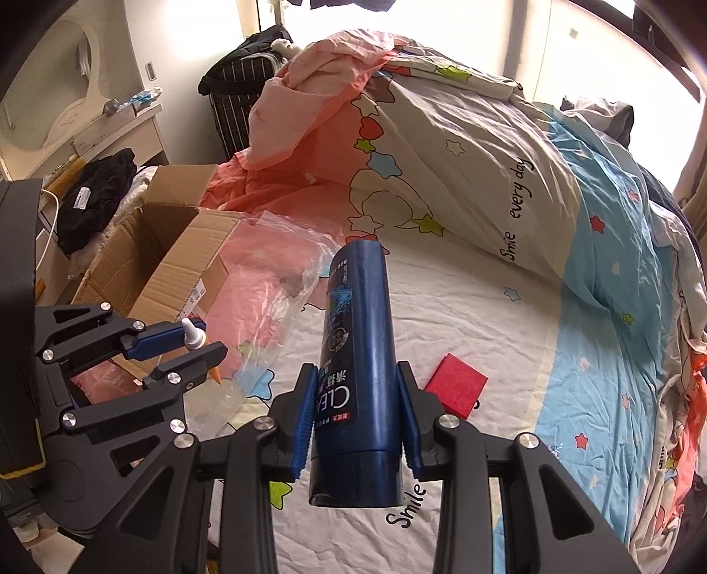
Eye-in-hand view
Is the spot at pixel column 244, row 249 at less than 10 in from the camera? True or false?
false

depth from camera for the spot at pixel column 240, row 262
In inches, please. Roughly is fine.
18 in

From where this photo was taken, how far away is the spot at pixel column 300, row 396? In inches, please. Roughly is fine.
4 in

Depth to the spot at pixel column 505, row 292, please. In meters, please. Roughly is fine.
0.44 m

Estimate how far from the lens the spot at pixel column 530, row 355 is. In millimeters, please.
373 mm

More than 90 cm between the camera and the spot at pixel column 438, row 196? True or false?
false

